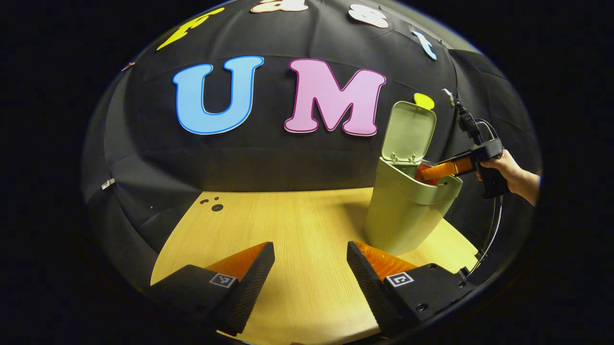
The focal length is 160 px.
the light wooden table at (288, 225) depth from viewpoint - 19 inches
distance from camera to the bin at (407, 215) - 11 inches
the light wooden table at (288, 225)–the bin at (407, 215) distance - 15 inches
